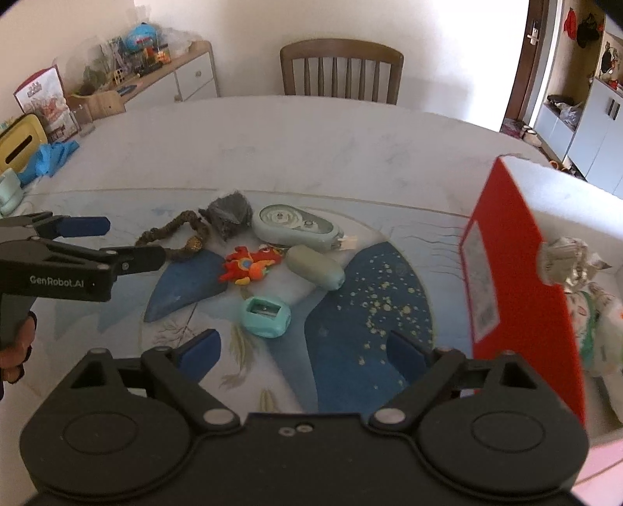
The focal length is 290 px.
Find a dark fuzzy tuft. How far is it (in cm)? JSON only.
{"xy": [229, 214], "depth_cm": 26.7}
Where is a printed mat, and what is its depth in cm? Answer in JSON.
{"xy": [373, 303], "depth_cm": 23.0}
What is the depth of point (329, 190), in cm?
31.6
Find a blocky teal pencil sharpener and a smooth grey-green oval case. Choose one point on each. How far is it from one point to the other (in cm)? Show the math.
Blocky teal pencil sharpener: pixel (265, 316), depth ≈ 20.5 cm
Smooth grey-green oval case: pixel (316, 266), depth ≈ 23.1 cm
Gap across the image ≈ 5.1 cm
Depth gap = 23.1 − 20.5 = 2.6 cm
Straight-line distance = √(gap across the image² + depth gap²) = √(5.1² + 2.6²) = 5.7 cm
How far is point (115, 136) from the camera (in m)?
0.47
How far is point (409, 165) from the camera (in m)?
0.35
